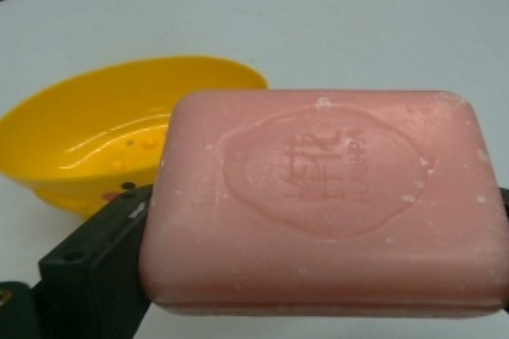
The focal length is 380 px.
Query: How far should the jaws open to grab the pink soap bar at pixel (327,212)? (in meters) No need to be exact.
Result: 0.05
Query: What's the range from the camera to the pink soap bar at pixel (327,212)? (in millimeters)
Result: 74
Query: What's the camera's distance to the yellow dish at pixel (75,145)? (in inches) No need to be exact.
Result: 8
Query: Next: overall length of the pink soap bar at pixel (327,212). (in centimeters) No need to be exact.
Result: 7
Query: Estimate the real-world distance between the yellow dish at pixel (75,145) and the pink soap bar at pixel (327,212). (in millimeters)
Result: 169
